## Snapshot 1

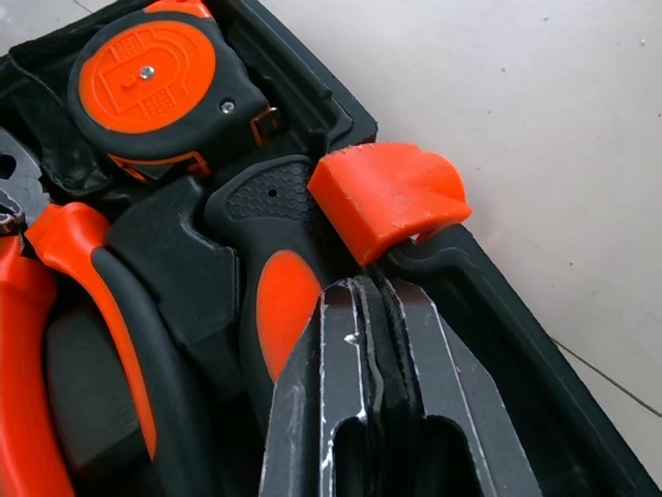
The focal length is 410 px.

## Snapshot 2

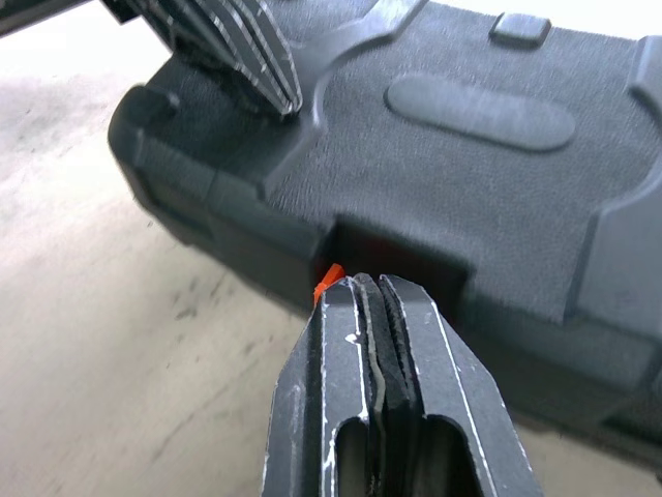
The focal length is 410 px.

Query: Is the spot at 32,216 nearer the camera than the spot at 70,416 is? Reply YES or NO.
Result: NO
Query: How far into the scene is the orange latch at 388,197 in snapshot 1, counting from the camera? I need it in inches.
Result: 4.1 in
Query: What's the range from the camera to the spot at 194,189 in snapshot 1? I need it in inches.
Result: 5.0 in
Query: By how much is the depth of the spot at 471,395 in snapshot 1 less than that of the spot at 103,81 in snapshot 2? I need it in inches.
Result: 7.1 in
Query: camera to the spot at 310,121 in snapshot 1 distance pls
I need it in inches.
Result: 5.1 in
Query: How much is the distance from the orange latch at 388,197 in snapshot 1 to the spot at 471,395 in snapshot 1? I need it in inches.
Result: 2.2 in
